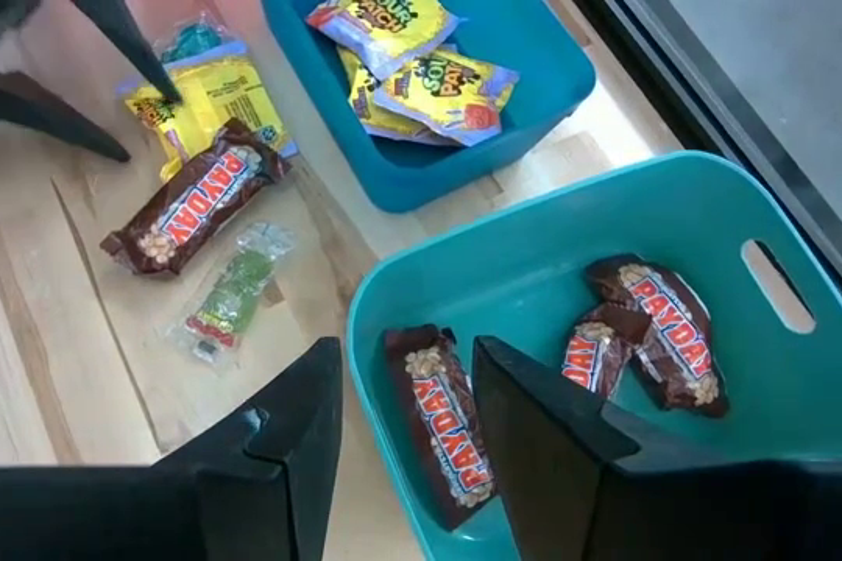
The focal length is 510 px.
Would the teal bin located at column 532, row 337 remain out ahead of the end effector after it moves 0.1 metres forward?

yes

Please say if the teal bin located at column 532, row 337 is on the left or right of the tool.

right

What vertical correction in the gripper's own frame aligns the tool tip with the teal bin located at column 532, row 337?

0.071 metres down

